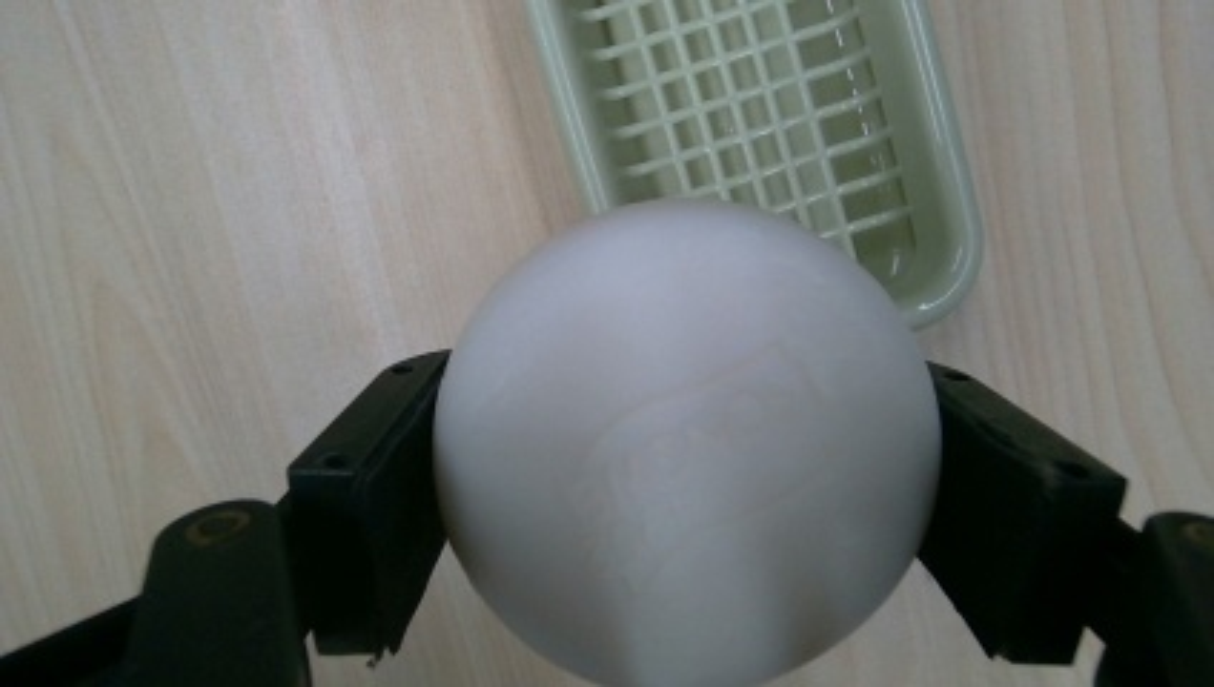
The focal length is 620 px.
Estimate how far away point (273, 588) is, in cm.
5.4
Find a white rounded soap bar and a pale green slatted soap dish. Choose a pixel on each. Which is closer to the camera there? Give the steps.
White rounded soap bar: pixel (688, 425), depth ≈ 6.5 cm
Pale green slatted soap dish: pixel (765, 104), depth ≈ 15.4 cm
Depths: 6.5 < 15.4
Answer: white rounded soap bar
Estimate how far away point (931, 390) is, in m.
0.08
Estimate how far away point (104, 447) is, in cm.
17.8
